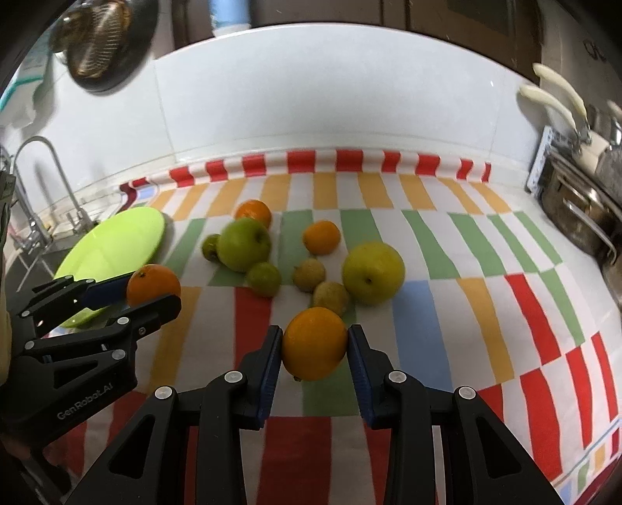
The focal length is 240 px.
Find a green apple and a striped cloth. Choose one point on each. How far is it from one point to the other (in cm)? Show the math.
Green apple: at (372, 270), depth ≈ 16.6 cm
Striped cloth: at (489, 311), depth ≈ 17.7 cm
Offset in the image plane ≈ 12.7 cm
Depth offset = 17.7 - 16.6 = 1.1 cm
Distance = √(offset in the image plane² + depth offset²) = √(12.7² + 1.1²) = 12.7 cm
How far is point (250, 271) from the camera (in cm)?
19.3
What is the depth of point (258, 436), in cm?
12.3
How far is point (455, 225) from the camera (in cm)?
26.4
